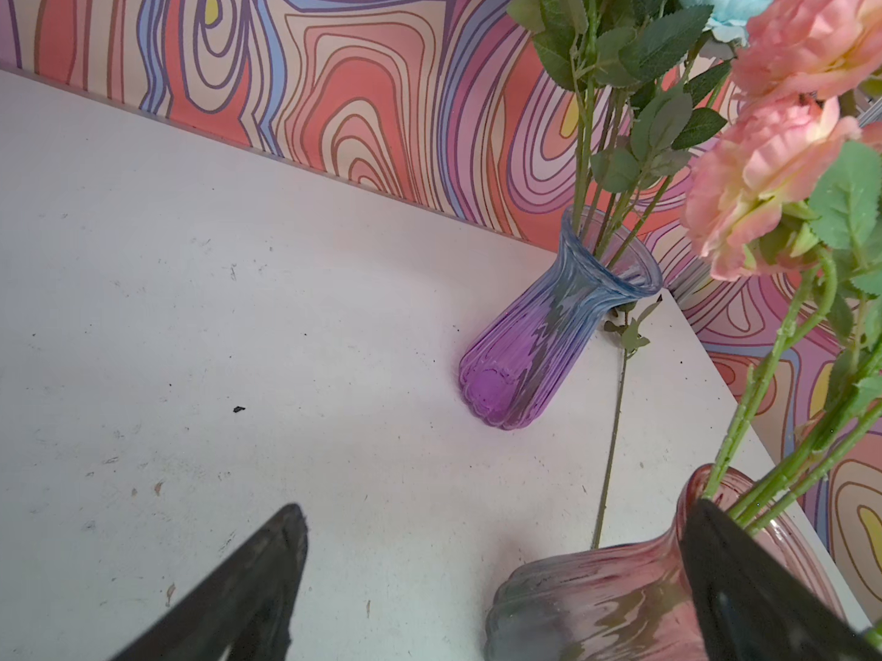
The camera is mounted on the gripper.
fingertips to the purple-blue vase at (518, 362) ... 30.3 cm
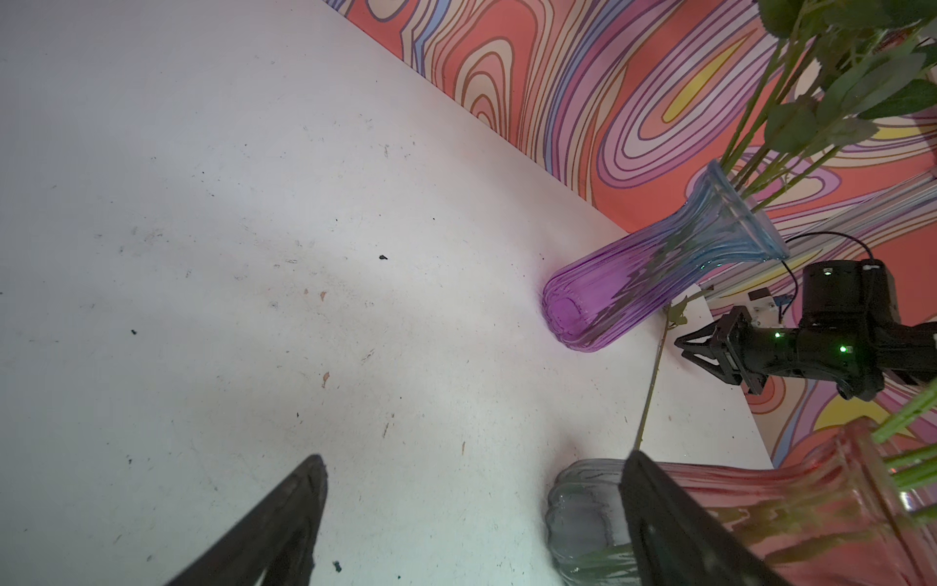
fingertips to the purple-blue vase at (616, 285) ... 30.6 cm
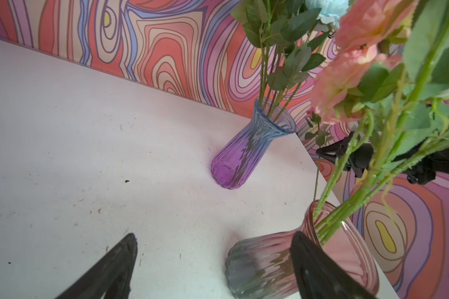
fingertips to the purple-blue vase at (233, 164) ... 31.6 cm
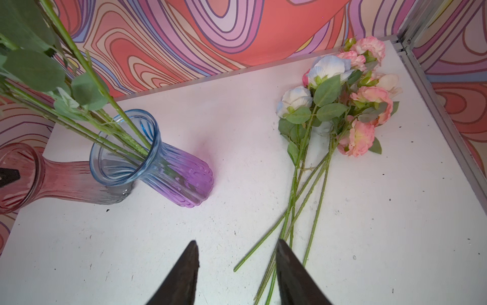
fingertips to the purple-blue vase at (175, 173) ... 21.1 cm
